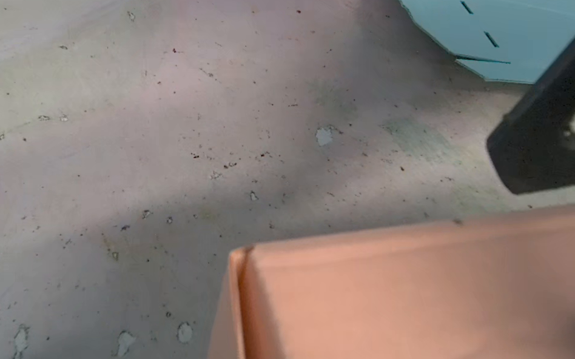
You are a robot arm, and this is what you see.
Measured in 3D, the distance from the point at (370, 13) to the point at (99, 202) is 24.3 centimeters.
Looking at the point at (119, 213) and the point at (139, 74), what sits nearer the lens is the point at (119, 213).
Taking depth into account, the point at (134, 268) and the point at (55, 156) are 6.6 centimeters apart.
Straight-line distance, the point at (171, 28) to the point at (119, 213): 12.6 centimeters.
